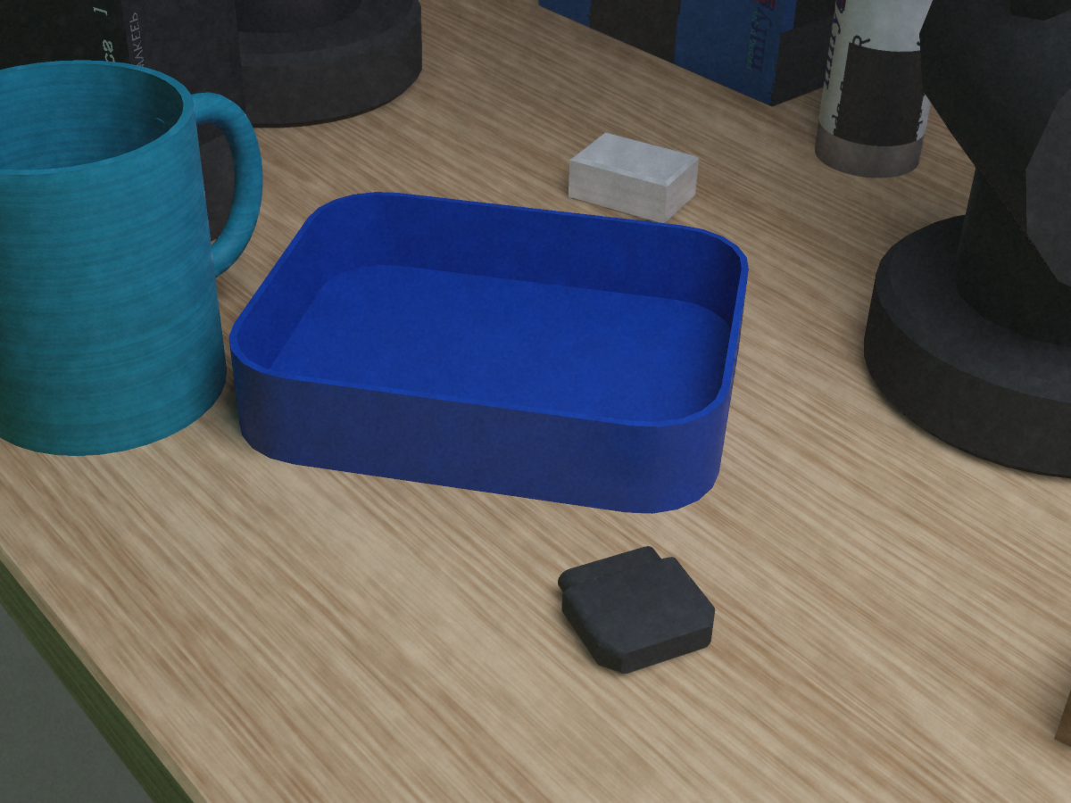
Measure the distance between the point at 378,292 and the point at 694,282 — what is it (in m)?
0.116

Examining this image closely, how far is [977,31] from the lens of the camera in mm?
435

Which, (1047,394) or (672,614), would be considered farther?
(1047,394)

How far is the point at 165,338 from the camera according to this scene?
44.4 centimetres

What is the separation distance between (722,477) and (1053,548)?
100mm

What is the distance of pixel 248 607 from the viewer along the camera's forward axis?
1.310 feet

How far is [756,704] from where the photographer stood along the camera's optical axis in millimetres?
374

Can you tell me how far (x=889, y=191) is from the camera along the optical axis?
61.3cm

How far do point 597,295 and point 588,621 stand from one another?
17.8 centimetres

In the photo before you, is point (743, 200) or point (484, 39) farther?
point (484, 39)

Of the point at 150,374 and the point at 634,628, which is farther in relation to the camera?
the point at 150,374

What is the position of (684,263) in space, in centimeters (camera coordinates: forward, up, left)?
(52.2, 5.0, -5.4)

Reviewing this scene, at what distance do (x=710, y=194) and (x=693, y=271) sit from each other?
9.6cm

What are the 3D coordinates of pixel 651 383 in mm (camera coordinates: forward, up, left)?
(487, 6, -39)

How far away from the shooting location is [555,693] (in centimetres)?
37.6

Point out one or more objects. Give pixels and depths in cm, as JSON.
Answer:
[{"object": "plug", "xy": [636, 609], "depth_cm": 38.7}, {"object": "block", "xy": [633, 177], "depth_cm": 57.9}]

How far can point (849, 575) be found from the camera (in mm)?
415

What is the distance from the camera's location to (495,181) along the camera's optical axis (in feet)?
2.010
